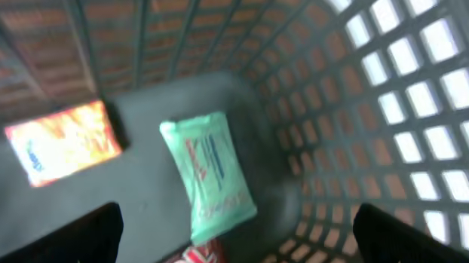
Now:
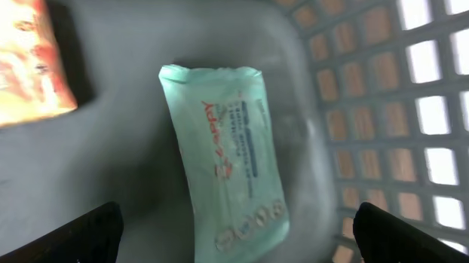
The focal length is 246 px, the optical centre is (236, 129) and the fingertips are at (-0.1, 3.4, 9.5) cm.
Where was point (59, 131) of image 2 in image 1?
[115, 164]
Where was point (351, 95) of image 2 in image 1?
[286, 118]
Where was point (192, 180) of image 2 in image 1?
[185, 183]
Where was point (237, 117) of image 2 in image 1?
[206, 143]
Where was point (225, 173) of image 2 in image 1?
[200, 177]
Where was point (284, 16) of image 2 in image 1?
[237, 76]
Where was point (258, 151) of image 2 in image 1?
[223, 162]
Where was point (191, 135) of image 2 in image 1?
[180, 158]
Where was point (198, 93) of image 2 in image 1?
[181, 134]
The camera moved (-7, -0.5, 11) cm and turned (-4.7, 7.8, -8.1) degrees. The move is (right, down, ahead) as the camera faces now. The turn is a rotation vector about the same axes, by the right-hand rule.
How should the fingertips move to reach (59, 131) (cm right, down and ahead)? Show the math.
Match in image 1: (115, 164)
Lens distortion: small
Without the rotation = (115, 164) rotated by (4.7, -7.8, 8.1) degrees = (68, 125)
Shift in x = 68 − 59 = 9 px, too small to triangulate
Depth ≈ 12.2 cm
Right of the camera = (x − centre x) × depth ÷ focal length = (59 − 236) × 12.2 ÷ 246 = -8.8 cm
Down from the camera = (y − centre y) × depth ÷ focal length = (131 − 129) × 12.2 ÷ 246 = 0.1 cm
Offset = (right, down, depth) − fingertips = (-8.8, 0.1, 12.2) − (-0.1, 3.4, 9.5) = (-8.7, -3.3, 2.7) cm
If I closed now, would that point be between the fingertips? no
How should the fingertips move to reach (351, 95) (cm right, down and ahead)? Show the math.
Match in image 1: (286, 118)
Lens distortion: small
Without the rotation = (286, 118) rotated by (4.7, -7.8, 8.1) degrees = (255, 103)
Shift in x = 255 − 351 = -96 px
Pixels from centre = 255 − 236 = 19 px
Depth = (focal length × move right − pixels from centre × move ahead) ÷ shift = (246 × (-7) − 19 × 11) ÷ (-96) = (-1722 − 209) ÷ (-96) = -1931 ÷ (-96) = 20.1 cm
Right of the camera = (x − centre x) × depth ÷ focal length = (351 − 236) × 20.1 ÷ 246 = 9.4 cm
Down from the camera = (y − centre y) × depth ÷ focal length = (95 − 129) × 20.1 ÷ 246 = -2.8 cm
Offset = (right, down, depth) − fingertips = (9.4, -2.8, 20.1) − (-0.1, 3.4, 9.5) = (9.5, -6.2, 10.6) cm
If I closed now, would that point be between the fingertips? no
